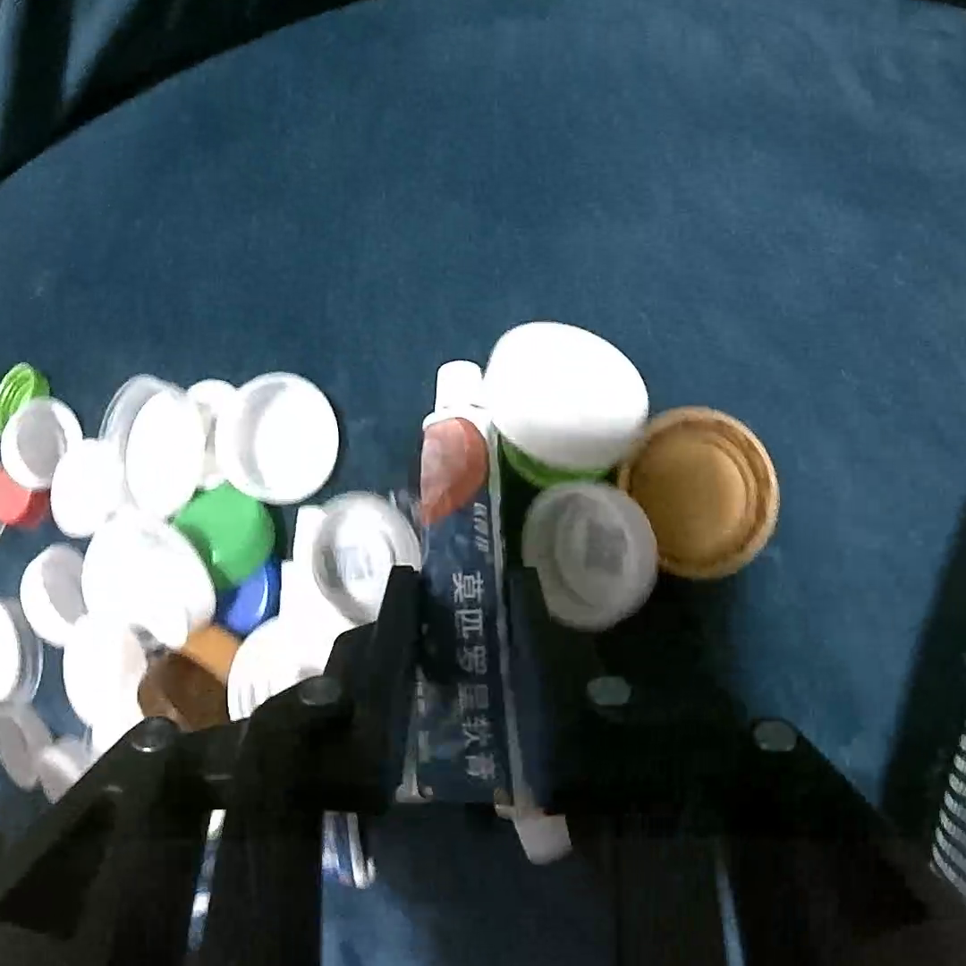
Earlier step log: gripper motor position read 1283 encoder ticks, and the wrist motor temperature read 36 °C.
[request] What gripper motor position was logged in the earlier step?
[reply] 1283 encoder ticks
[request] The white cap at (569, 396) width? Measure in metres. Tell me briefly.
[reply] The estimated width of the white cap at (569, 396) is 0.041 m.
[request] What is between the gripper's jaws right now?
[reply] A dark blue ointment-style tube with a white cap and Chinese writing is between the jaws.
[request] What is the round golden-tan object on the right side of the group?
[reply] It is a bottle or jar cap lying with its hollow side facing up.
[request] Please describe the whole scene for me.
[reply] A black gripper reaches in from the bottom over a dark blue fabric surface. Many plastic caps, mostly white with some in green, blue, red and brown, are clustered on the left, and a few more lie near the middle. A dark tube with printed writing is in the centre, and the upper part of the surface is mostly empty.
